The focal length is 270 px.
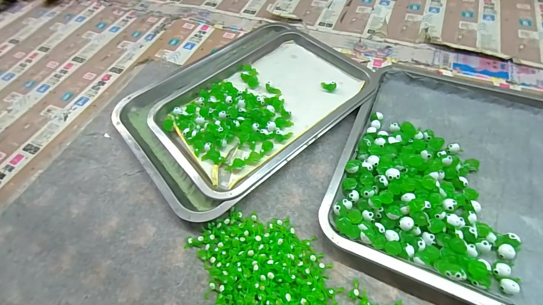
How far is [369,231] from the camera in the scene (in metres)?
0.294

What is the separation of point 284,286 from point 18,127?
487 millimetres

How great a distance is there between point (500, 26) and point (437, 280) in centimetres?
49.5

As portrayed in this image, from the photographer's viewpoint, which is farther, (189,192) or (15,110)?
(15,110)

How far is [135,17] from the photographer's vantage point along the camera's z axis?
613 millimetres

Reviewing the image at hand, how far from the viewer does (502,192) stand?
1.063 feet

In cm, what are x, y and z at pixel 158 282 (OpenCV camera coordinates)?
(-12.2, 14.1, 29.7)

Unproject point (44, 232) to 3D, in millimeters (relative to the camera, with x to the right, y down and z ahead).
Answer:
(-280, 98, 338)

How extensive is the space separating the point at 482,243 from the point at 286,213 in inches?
8.22

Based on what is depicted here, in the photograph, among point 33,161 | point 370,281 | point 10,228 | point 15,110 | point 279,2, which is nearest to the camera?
point 370,281

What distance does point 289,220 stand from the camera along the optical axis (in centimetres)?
32.7

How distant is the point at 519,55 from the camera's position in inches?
18.00

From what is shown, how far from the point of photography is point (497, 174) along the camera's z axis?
33.8 centimetres

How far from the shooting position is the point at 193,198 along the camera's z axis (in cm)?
35.0

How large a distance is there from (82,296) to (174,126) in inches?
9.16

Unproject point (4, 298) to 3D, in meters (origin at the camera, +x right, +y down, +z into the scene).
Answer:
(-0.289, 0.158, 0.297)

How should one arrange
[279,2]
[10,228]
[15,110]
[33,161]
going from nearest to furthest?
[10,228] < [33,161] < [15,110] < [279,2]

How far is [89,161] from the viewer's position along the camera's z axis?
0.397m

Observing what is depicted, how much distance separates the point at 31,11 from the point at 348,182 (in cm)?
82.8

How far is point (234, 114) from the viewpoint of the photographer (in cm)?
40.1

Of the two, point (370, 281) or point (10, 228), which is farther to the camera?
point (10, 228)

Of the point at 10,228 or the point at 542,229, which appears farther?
the point at 10,228

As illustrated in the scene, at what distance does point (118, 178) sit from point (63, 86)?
25.7 centimetres
